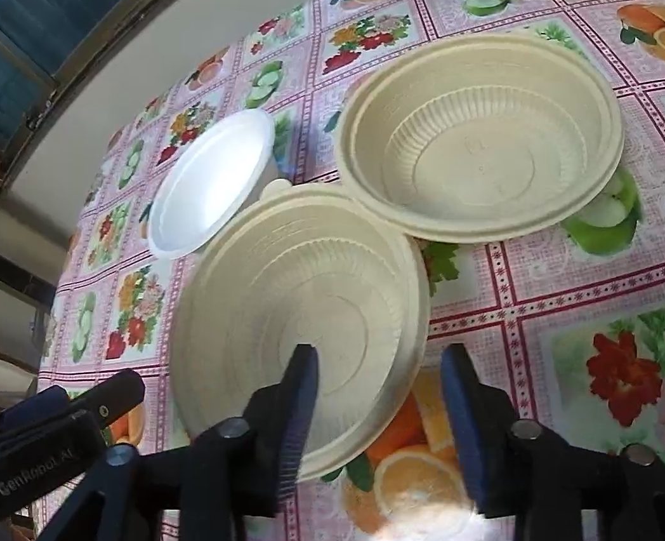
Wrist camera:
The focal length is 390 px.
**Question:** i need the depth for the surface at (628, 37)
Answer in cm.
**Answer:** Roughly 18.6 cm from the viewpoint.

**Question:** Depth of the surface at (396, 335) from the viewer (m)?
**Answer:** The depth is 0.192 m.

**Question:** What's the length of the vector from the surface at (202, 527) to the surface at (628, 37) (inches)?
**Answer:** The distance is about 13.6 in.

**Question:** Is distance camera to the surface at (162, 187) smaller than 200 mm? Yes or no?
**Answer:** no

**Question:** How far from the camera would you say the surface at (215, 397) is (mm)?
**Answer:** 197 mm.

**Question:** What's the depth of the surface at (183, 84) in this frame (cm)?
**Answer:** Close to 51.2 cm.

